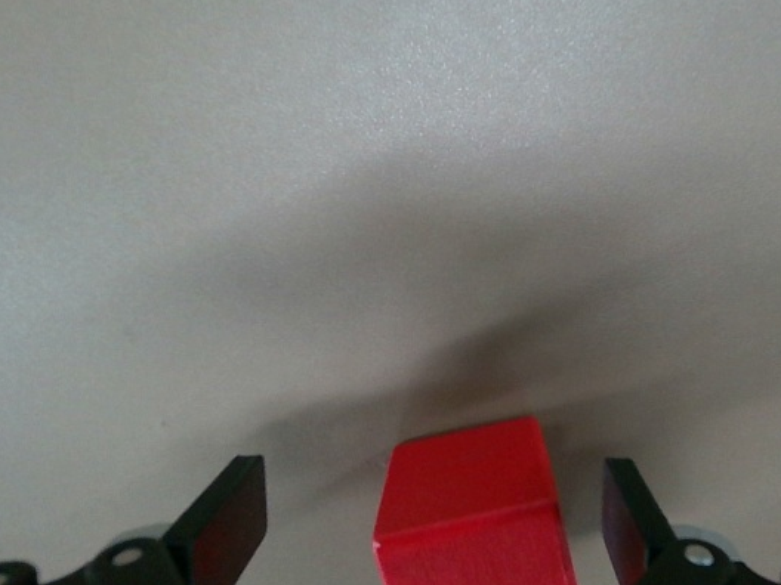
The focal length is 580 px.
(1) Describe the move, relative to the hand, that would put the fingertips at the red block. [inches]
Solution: right 0.4, down 0.2, back 0.8
